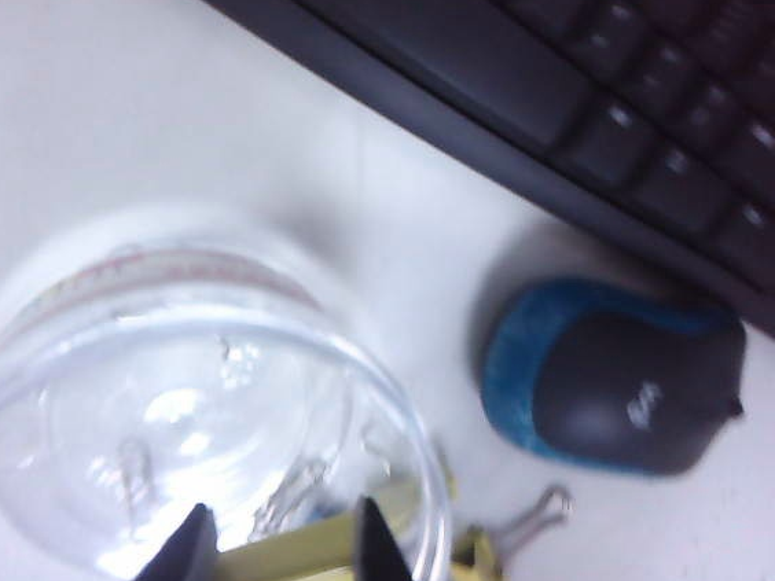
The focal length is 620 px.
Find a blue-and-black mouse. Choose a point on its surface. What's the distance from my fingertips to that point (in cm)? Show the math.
Where the fingertips would meet: at (285, 519), depth: about 9.5 cm
Blue-and-black mouse: at (608, 378), depth: about 16.6 cm
Ahead = object depth - fingertip depth = 16.6 - 9.5 = 7.1 cm
Right of the fingertips: about 7.8 cm
Down from the fingertips: about -0.9 cm
Distance = sqrt(ahead^2 + right^2 + down^2) = sqrt(7.1^2 + 7.8^2 + (-0.9)^2) = 10.6 cm
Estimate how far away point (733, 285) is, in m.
0.188
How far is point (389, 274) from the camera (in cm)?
17.6
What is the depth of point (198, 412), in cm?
16.7
